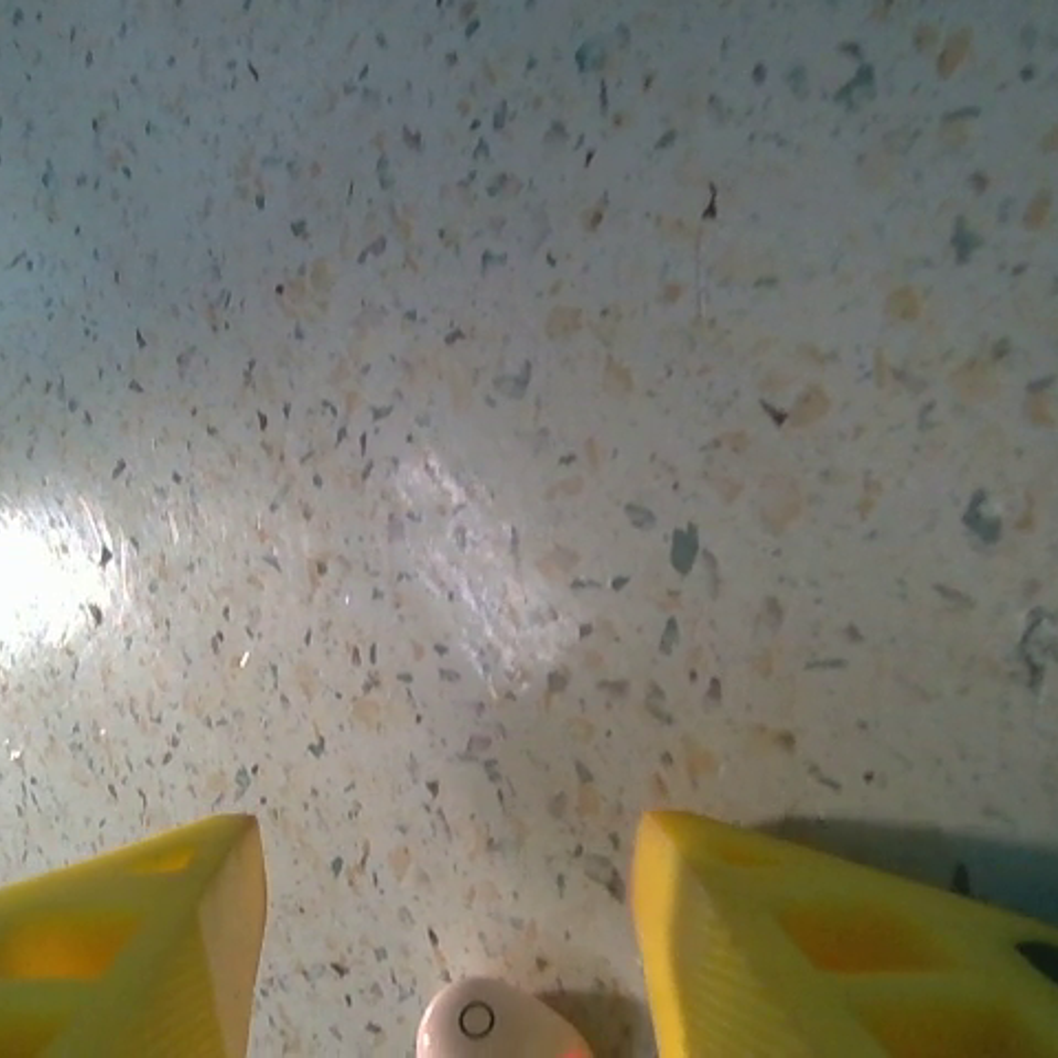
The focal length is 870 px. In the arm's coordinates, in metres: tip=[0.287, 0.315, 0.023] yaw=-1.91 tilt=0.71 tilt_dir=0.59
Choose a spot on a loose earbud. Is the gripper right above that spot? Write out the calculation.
Loose earbud: pixel (477, 1026)
Spot straight below the gripper: (511, 818)
Error right in the image: about 0.001 m
Error up in the image: about -0.021 m
Image right, in the arm's axes = (cos(yaw), sin(yaw)) = (cos(-1.91), sin(-1.91)) = (-0.333, -0.943)
Image up, in the arm's axes = (-sin(yaw), cos(yaw)) = (0.943, -0.333)
Move = error right * image right + error up * image up = 0.001 * (-0.333, -0.943) + (-0.021) * (0.943, -0.333) = (-0.020, 0.006) m
Goal = tip + move = (0.287, 0.315) + (-0.020, 0.006) = (0.267, 0.321) m
Length of the move = sqrt((-0.020)^2 + 0.006^2) = 0.021 m
Lined up (within 0.02 m)? 0.021 >= 0.02, so no
